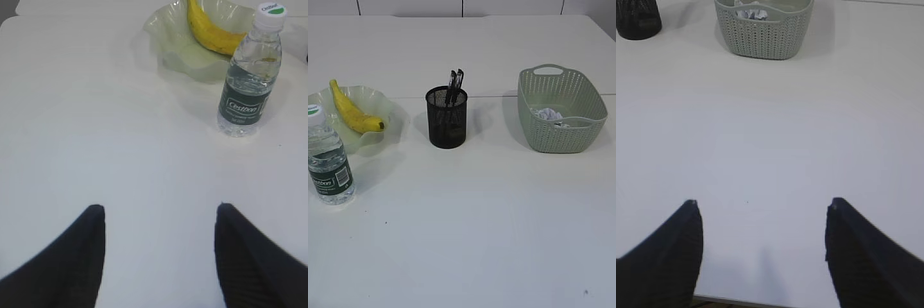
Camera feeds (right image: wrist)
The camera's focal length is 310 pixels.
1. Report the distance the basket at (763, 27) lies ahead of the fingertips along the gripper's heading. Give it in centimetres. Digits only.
40.5
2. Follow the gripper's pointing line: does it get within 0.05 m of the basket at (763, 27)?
yep
